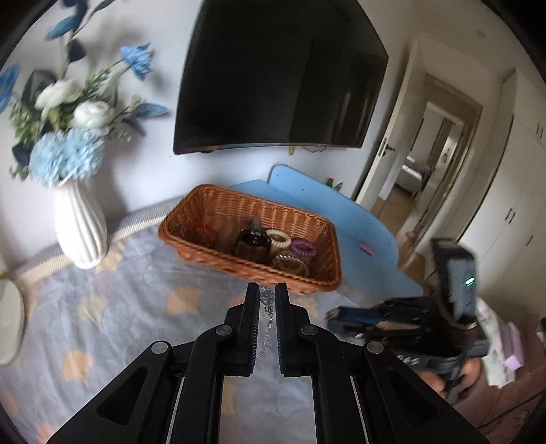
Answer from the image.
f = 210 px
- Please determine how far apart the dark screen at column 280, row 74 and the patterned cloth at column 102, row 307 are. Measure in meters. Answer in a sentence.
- From the dark screen at column 280, row 74 to the patterned cloth at column 102, row 307 it is 0.504 meters.
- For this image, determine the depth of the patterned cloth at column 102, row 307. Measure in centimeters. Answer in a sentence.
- The range from the camera to the patterned cloth at column 102, row 307 is 21.9 centimeters.
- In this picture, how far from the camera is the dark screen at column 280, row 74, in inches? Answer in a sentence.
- The dark screen at column 280, row 74 appears at a camera distance of 12.9 inches.
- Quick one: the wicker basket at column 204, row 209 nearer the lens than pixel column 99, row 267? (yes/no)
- no
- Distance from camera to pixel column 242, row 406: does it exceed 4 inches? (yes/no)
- yes
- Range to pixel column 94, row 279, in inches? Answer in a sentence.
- The distance between the lens and pixel column 94, row 279 is 9.6 inches.
